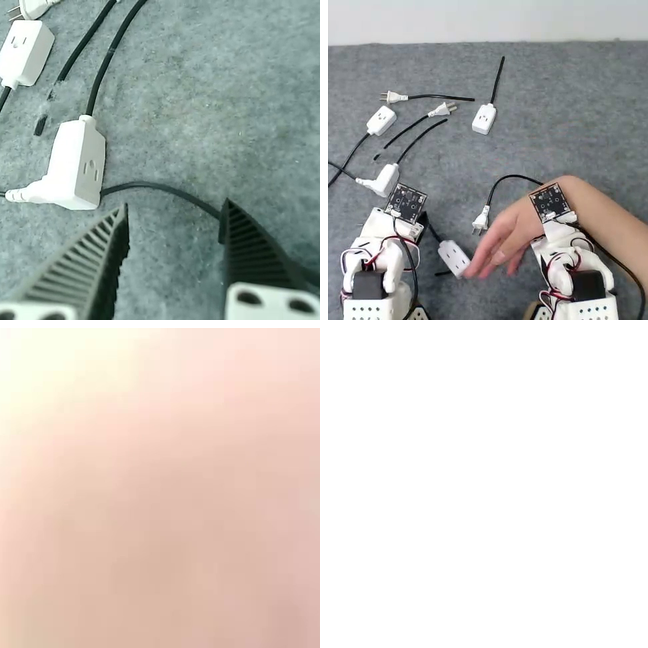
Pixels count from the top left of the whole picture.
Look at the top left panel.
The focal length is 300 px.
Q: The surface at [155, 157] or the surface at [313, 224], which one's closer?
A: surface at [313, 224]
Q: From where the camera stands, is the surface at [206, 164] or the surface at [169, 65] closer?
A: surface at [206, 164]
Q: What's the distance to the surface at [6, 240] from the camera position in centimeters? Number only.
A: 19.6
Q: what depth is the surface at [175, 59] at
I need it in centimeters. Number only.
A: 20.9
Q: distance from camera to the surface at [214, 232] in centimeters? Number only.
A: 15.8
